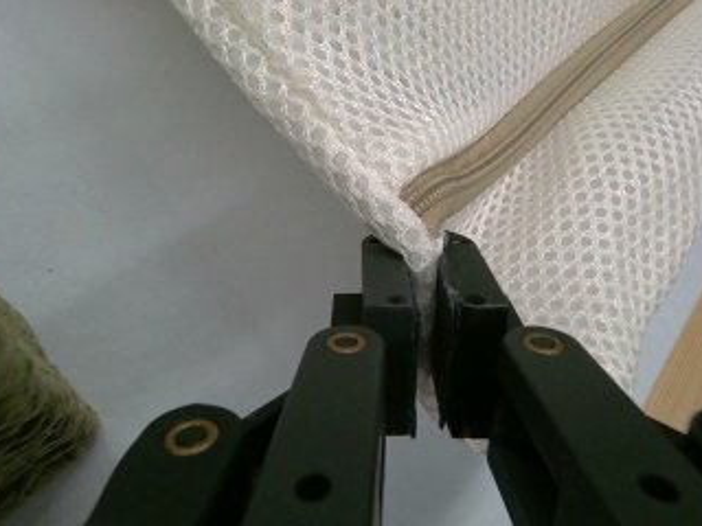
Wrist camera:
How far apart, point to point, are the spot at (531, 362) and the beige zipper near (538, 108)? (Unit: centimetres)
13.7 cm

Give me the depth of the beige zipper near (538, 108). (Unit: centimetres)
17.6 cm

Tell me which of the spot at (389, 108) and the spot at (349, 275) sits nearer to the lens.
The spot at (389, 108)

